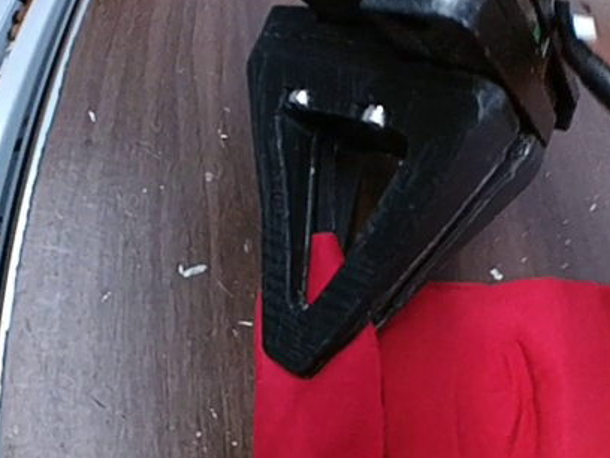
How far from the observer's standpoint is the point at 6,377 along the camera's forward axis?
11.7 centimetres

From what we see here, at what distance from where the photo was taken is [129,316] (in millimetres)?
133

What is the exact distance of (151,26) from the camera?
0.596ft

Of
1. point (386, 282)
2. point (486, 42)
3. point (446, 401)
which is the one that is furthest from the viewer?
point (446, 401)

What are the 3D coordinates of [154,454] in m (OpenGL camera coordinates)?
(-0.039, -0.058, -0.119)

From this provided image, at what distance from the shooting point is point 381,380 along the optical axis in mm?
136

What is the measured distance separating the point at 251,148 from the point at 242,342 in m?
0.065

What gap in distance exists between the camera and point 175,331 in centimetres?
13.5

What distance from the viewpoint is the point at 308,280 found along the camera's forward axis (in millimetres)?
121

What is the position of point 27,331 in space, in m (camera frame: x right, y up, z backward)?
(-0.077, -0.028, -0.124)

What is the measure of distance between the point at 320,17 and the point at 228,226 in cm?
7.0

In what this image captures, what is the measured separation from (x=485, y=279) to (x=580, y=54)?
0.090 meters

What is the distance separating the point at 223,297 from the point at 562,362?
112mm

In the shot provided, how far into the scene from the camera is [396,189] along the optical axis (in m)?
0.099

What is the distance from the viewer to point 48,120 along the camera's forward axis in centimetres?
15.4

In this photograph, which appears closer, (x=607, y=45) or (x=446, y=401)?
(x=607, y=45)

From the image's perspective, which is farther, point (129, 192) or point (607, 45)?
point (129, 192)

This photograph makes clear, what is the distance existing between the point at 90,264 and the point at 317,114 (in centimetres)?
7.8

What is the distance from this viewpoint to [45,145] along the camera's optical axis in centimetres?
15.0

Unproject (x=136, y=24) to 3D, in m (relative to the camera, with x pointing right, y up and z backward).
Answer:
(-0.066, 0.080, -0.181)

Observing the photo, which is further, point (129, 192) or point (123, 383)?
point (129, 192)

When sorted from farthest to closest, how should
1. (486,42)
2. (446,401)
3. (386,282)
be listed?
(446,401) → (386,282) → (486,42)

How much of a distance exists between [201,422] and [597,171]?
19.8cm
